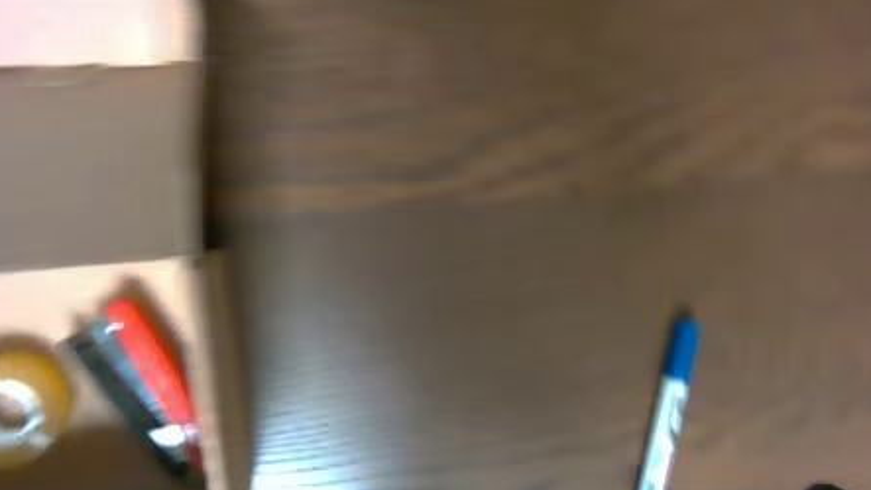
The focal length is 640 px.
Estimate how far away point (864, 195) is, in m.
0.425
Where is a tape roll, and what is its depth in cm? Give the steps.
Position in the image: (10, 396)
Opposite edges: (8, 353), (8, 467)
Size in the image = 467 - 353 = 114 px
Real size ≈ 5.9 cm
Distance from the camera = focal length × real size / size in the image = 640 × 5.9 / 114 = 33.1 cm
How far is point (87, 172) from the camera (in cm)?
26.9
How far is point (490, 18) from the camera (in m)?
0.356
